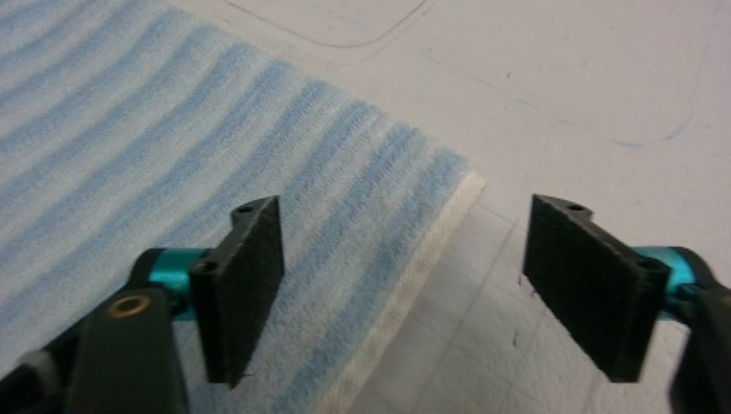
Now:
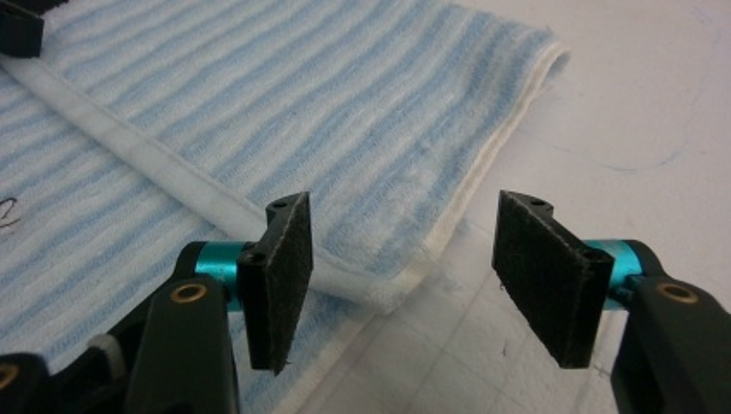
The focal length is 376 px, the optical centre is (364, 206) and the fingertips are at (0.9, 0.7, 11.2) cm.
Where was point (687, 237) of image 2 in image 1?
[693, 215]
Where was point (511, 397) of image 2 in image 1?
[523, 391]
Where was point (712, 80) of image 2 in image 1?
[715, 49]
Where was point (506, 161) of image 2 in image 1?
[510, 135]
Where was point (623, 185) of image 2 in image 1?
[629, 161]
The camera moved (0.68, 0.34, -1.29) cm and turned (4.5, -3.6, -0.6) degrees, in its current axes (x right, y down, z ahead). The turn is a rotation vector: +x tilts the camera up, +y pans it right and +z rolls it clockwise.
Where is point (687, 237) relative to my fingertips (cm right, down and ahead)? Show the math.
In image 1: (693, 215)
Lens distortion: small
With the camera's turn undone = (693, 215) rotated by (-4.5, 3.6, 0.6) degrees = (739, 250)
Shift in x = 739 - 687 = 52 px
Pixels from centre = 739 - 364 = 375 px
Depth = (focal length * move right - pixels from centre * move ahead) / shift = (376 * 0.68 - 375 * (-1.29)) / 52 = (255.68 - (-483.75)) / 52 = 739.43 / 52 = 14.2 cm
Right of the camera = (x - centre x) * depth / focal length = (687 - 364) * 14.2 / 376 = 12.2 cm
Down from the camera = (y - centre y) * depth / focal length = (237 - 206) * 14.2 / 376 = 1.2 cm
From the fingertips = (right, down, depth) - fingertips = (12.2, 1.2, 14.2) - (0.9, 0.7, 11.2) = (11.3, 0.5, 3.0) cm
Between the fingers? no
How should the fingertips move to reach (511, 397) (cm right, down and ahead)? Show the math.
In image 1: (523, 391)
Lens distortion: small
With the camera's turn undone = (523, 391) rotated by (-4.5, 3.6, 0.6) degrees = (557, 438)
Shift in x = 557 - 511 = 46 px
Pixels from centre = 557 - 364 = 193 px
Depth = (focal length * move right - pixels from centre * move ahead) / shift = (376 * 0.68 - 193 * (-1.29)) / 46 = (255.68 - (-248.97)) / 46 = 504.65 / 46 = 11.0 cm
Right of the camera = (x - centre x) * depth / focal length = (511 - 364) * 11.0 / 376 = 4.3 cm
Down from the camera = (y - centre y) * depth / focal length = (397 - 206) * 11.0 / 376 = 5.6 cm
From the fingertips = (right, down, depth) - fingertips = (4.3, 5.6, 11.0) - (0.9, 0.7, 11.2) = (3.4, 4.9, -0.2) cm
Between the fingers? no
